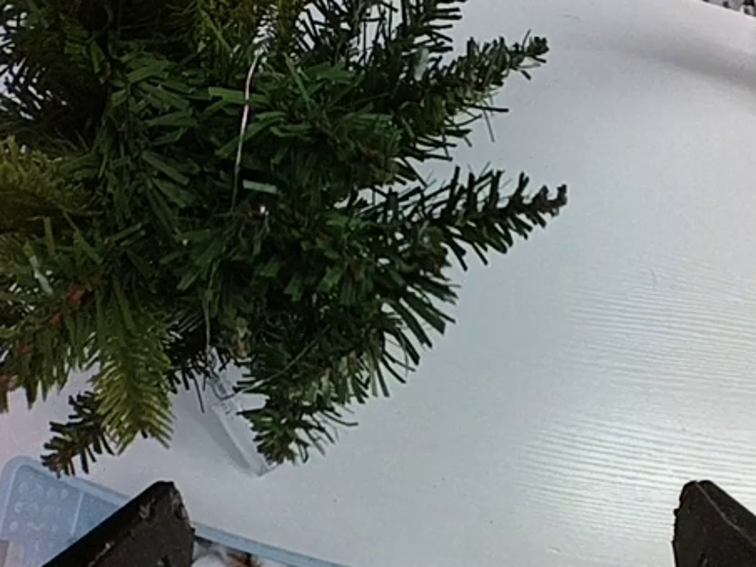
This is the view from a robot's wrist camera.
Should the camera swing left or right to carry the tree at pixel (202, 124) away from the centre of the view?
(A) left
(B) right
Answer:
(B)
To move the tree at pixel (202, 124) away from the middle of the image, do I slide it right or left?
(A) left
(B) right
Answer:
(A)
